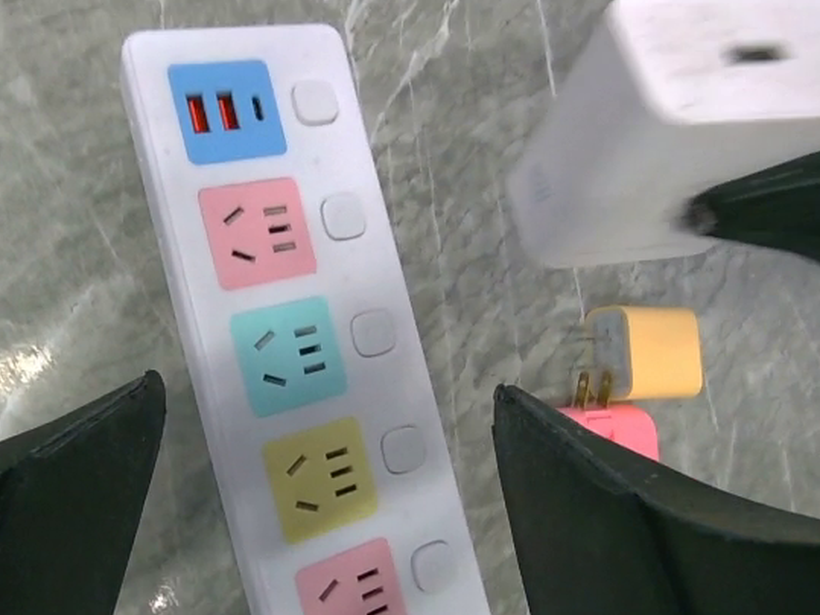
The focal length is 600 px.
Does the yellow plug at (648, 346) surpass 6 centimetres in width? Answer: no
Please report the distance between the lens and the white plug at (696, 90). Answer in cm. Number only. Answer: 10.3
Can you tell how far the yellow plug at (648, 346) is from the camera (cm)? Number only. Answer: 25.8
